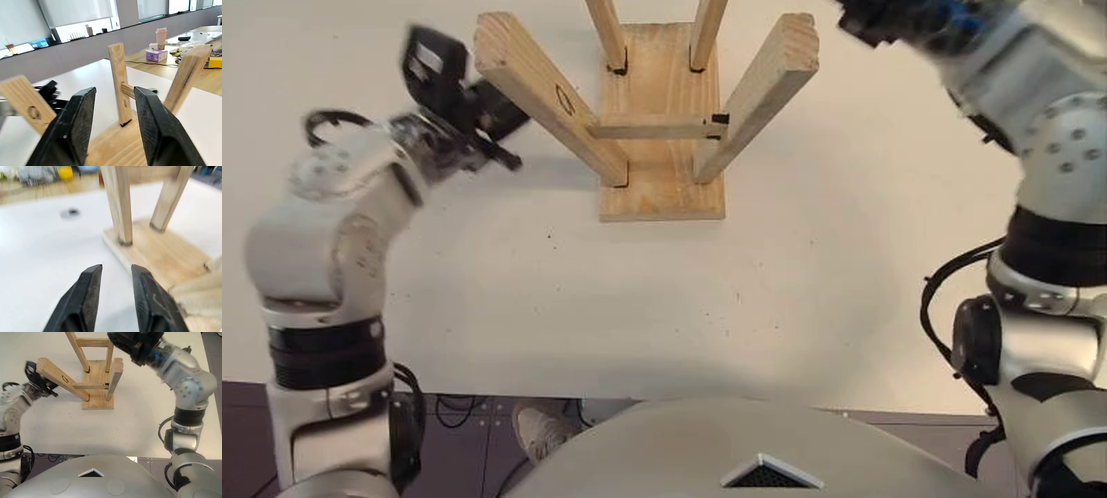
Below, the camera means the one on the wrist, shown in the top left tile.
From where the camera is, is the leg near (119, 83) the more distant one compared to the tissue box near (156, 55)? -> No
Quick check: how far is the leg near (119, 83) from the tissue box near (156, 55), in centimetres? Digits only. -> 64.2
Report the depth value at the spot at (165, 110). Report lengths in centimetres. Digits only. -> 6.1
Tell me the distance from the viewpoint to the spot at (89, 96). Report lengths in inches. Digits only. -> 3.1
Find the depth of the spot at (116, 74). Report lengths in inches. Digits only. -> 8.5
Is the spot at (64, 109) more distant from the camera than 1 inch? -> Yes
